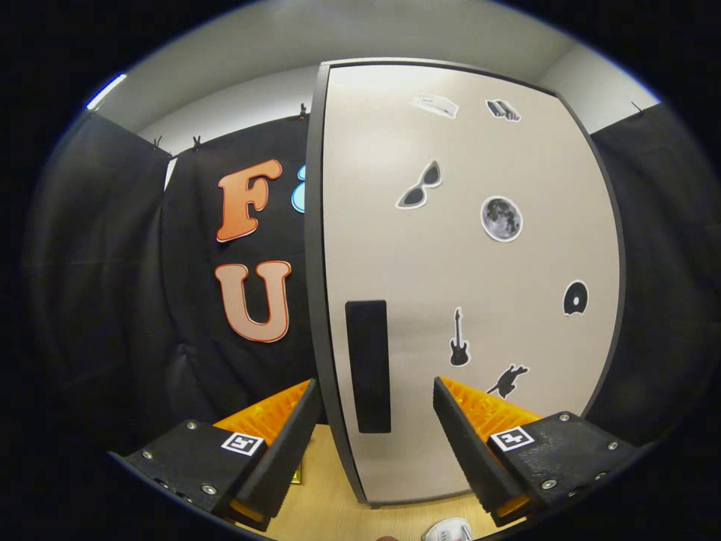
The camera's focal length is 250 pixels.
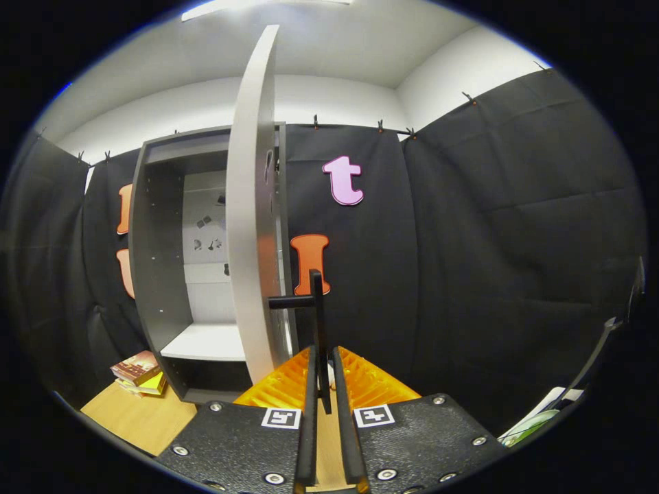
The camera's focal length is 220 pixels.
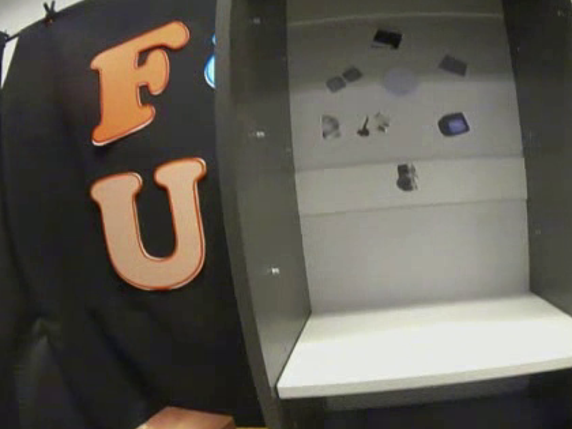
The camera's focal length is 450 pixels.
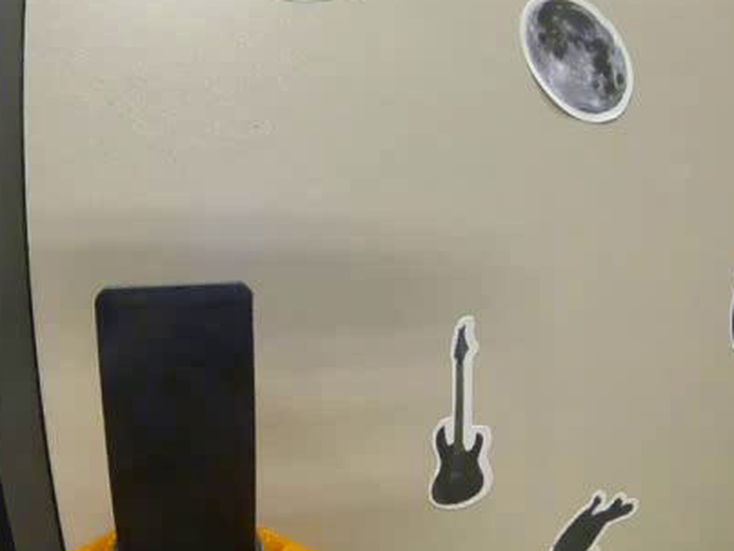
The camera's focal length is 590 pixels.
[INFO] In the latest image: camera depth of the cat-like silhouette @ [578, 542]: 7.5 inches
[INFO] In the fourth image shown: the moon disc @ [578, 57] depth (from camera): 6.9 inches
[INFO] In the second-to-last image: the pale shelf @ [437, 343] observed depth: 17.2 inches
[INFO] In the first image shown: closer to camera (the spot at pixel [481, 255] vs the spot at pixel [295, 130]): The spot at pixel [481, 255]
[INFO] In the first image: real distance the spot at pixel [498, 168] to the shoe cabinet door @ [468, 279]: 4.9 inches
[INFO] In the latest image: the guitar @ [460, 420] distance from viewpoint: 6.7 inches
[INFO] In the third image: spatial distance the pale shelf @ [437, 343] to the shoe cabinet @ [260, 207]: 9.8 inches
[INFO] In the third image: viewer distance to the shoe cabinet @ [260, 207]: 17.8 inches
